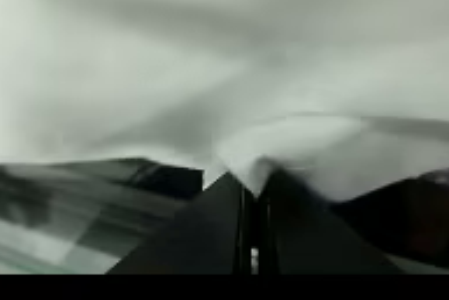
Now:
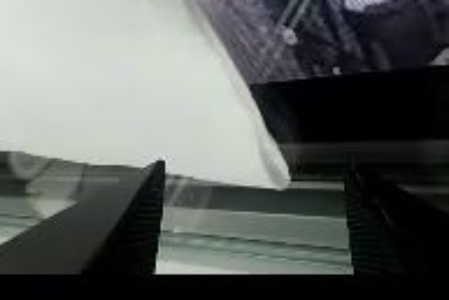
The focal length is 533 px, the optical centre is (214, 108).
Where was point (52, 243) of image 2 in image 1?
on the gripper
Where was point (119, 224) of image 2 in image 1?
on the gripper
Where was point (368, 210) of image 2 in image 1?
on the gripper
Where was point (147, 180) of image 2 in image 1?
on the gripper
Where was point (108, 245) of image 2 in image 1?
on the gripper
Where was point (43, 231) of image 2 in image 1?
on the gripper
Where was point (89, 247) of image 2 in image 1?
on the gripper
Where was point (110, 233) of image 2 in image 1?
on the gripper
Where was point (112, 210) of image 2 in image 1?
on the gripper
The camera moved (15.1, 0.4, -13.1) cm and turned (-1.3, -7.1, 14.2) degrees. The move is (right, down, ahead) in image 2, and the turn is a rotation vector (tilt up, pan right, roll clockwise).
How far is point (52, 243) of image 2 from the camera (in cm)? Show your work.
Match in image 1: it moves with the camera, so can't triangulate
Estimated depth ~ 11.3 cm
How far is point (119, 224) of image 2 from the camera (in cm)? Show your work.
Match in image 1: it moves with the camera, so can't triangulate
Estimated depth ~ 12.9 cm
